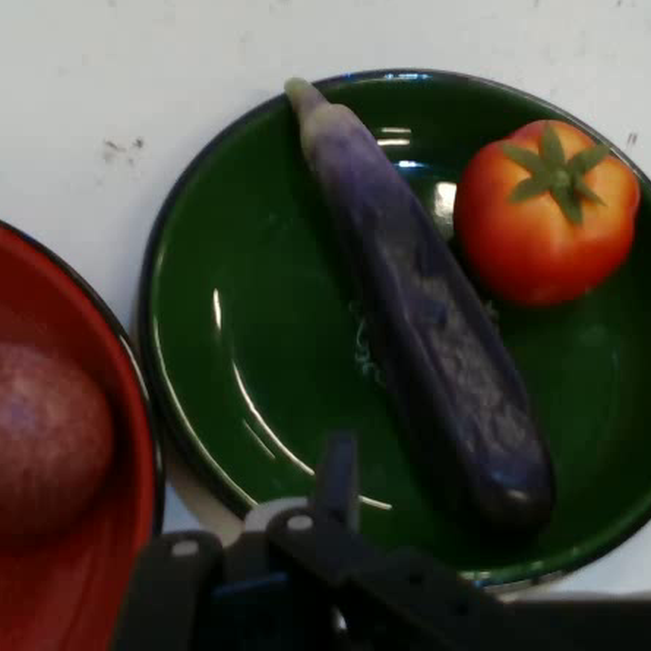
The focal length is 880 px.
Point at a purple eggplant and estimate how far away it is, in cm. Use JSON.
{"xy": [424, 331], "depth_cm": 33.1}
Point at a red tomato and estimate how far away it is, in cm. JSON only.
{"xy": [549, 212], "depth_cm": 33.5}
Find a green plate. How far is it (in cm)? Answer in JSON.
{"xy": [271, 345], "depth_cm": 35.8}
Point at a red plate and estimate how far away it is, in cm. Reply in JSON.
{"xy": [5, 593], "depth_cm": 30.2}
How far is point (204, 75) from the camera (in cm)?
42.3
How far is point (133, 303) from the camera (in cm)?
36.2
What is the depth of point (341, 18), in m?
0.45
